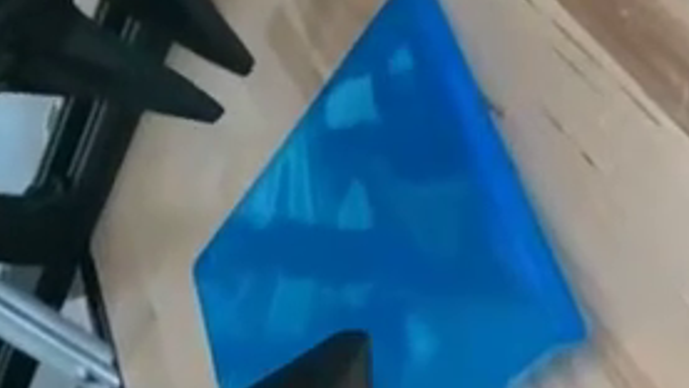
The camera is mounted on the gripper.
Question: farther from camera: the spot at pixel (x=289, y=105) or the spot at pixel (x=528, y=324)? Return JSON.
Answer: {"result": "spot at pixel (x=289, y=105)"}

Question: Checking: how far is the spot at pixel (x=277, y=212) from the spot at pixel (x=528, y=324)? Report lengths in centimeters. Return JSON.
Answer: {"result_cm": 13.6}

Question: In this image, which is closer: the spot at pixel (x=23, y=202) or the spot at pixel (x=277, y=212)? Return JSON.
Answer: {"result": "spot at pixel (x=277, y=212)"}

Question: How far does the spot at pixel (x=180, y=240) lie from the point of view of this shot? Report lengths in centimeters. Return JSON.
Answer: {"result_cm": 42.5}

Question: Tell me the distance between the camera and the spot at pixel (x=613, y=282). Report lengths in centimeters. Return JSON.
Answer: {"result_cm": 19.6}

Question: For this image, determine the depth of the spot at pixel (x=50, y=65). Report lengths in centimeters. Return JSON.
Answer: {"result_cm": 29.1}

